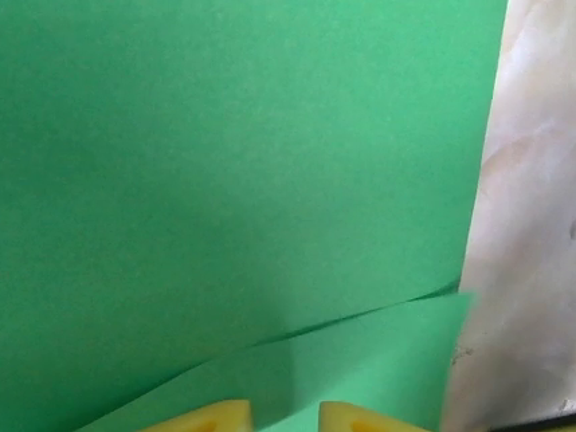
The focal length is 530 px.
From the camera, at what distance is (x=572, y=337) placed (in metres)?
0.165

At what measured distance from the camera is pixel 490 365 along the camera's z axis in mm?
140

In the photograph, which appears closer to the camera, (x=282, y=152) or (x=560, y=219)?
(x=282, y=152)

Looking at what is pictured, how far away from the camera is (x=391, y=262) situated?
0.104 meters

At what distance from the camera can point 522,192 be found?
124 millimetres

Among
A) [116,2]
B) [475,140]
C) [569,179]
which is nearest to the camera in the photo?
[116,2]

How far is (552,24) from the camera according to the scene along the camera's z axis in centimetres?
11.1

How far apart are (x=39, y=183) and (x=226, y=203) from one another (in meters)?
0.026

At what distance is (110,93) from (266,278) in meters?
0.039

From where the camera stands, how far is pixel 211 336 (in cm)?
8.4

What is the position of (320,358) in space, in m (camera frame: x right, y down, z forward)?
(0.006, 0.027, 0.101)

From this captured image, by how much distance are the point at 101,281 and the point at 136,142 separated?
19 millimetres

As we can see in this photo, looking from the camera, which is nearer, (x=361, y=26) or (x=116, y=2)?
(x=116, y=2)

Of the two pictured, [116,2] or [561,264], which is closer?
[116,2]

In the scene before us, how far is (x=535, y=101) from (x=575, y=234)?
0.159 feet

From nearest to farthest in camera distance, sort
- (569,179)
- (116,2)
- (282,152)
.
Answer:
(116,2)
(282,152)
(569,179)

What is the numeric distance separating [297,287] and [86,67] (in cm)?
4.9

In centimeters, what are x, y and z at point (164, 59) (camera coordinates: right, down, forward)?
(-1.6, -2.0, 6.7)

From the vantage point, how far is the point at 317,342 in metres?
0.099

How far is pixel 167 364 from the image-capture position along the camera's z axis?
0.081 metres

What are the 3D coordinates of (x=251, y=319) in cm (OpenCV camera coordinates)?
(-0.6, 1.8, 8.8)

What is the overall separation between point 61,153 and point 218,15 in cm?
2.7

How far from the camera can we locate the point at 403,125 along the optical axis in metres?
0.095
